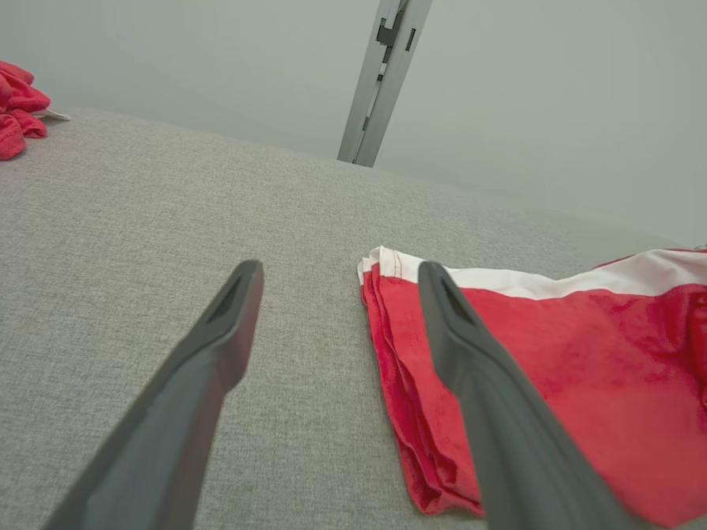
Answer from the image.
Measured in 3D, the distance from the surface at (151, 495) to the surface at (275, 449) is 12.8 cm.
When the surface at (663, 273) and the surface at (151, 495) are compared by distance to the camera, the closer is the surface at (151, 495).
The Euclidean distance from the surface at (355, 482) to the surface at (370, 425) measures 2.8 cm.
The picture puts the surface at (275, 449) at a depth of 17.2 cm.
The distance between the camera and the surface at (370, 425) comes out to 19.4 cm.
Straight-line distance, the surface at (273, 38) to the surface at (233, 52): 6.9 cm.
The picture puts the surface at (273, 38) at a depth of 60.3 cm.
